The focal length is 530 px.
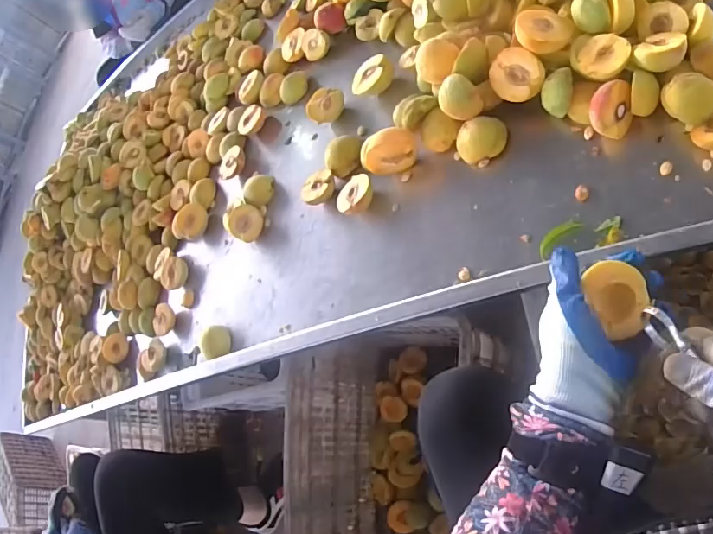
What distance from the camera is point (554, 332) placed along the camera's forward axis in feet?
1.238

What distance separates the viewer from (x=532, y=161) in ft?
1.920

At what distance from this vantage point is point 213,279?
0.889 m

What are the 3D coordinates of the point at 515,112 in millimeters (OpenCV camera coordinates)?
(184, -195, 622)

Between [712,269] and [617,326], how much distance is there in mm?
375

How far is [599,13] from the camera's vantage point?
513mm

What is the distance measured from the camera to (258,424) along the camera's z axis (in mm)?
1321

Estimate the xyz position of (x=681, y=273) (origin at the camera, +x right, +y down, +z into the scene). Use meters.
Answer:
(0.443, 0.002, 0.632)

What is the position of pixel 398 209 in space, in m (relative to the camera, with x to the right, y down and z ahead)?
(0.053, -0.073, 0.692)

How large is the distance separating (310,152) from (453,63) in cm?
30.3

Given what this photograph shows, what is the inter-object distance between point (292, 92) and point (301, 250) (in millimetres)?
314

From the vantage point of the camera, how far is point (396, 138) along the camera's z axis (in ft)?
2.144

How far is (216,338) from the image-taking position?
819 millimetres

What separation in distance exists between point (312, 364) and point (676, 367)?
2.318ft

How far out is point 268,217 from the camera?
85.7 centimetres

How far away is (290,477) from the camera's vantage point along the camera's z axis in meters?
0.877
